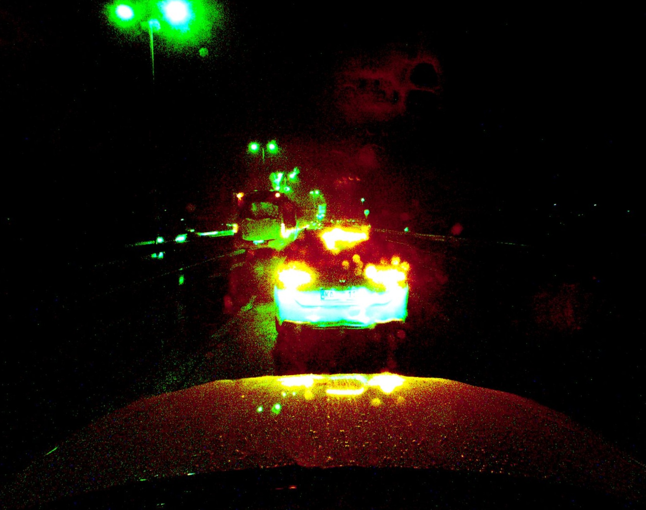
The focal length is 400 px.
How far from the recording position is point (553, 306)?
7.23m

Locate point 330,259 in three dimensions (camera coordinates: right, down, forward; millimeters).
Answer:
(97, 53, 4890)

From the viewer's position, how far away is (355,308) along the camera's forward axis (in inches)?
187

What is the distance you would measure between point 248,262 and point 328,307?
47.9 feet

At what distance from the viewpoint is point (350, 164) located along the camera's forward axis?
486cm

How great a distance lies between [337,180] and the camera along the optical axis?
15.6ft

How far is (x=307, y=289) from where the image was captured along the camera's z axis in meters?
4.85

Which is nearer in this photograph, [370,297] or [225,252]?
[370,297]

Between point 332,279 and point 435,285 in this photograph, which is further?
point 435,285

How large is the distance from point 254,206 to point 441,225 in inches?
848

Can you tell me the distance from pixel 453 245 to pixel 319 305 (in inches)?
679

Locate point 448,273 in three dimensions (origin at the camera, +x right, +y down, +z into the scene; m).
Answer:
(3.70, 0.54, 11.98)

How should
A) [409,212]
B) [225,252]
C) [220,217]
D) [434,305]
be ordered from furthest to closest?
[220,217] → [409,212] → [225,252] → [434,305]

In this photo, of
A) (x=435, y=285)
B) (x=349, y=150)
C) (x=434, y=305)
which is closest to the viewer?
(x=349, y=150)

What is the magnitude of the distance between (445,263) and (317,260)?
34.3 feet

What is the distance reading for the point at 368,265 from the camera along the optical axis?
4.85 m

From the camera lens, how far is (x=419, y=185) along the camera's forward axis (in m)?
37.5

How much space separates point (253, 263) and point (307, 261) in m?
14.4

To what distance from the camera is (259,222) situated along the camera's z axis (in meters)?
18.8

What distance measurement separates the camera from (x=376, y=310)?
4747 mm

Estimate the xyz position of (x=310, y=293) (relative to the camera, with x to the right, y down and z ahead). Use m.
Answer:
(-0.15, 0.45, 4.85)

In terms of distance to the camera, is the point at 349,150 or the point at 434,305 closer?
the point at 349,150

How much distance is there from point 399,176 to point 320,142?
150 ft
